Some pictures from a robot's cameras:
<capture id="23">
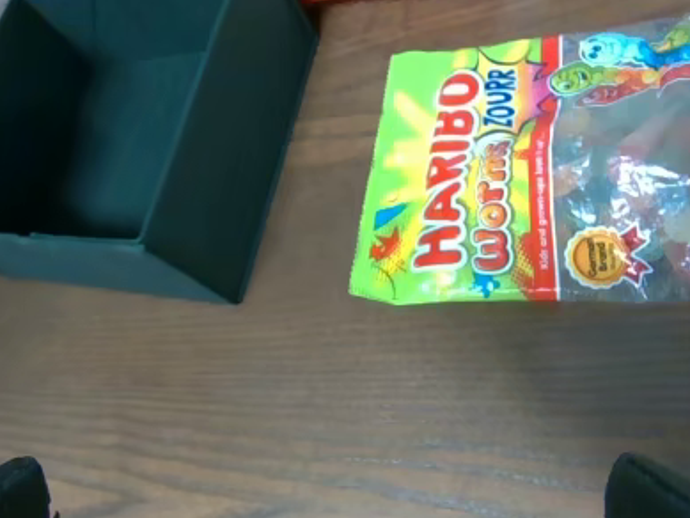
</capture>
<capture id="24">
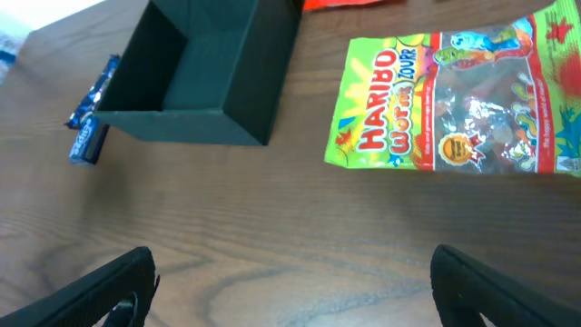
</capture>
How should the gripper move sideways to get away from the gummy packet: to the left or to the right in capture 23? left
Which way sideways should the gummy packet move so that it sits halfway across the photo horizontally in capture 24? left
